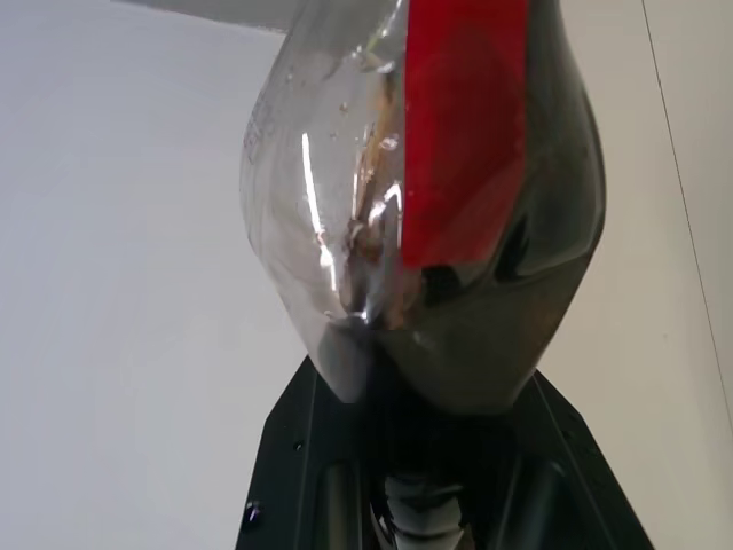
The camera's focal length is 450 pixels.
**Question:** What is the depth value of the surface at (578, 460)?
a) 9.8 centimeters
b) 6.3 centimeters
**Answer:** b)

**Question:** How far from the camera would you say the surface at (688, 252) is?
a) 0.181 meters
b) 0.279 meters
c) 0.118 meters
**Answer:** b)

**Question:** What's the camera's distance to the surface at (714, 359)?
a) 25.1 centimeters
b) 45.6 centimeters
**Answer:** a)

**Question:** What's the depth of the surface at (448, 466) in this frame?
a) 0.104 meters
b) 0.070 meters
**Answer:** b)

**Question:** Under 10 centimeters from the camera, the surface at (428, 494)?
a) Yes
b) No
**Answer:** a)

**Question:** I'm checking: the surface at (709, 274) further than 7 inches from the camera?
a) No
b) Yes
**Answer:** b)

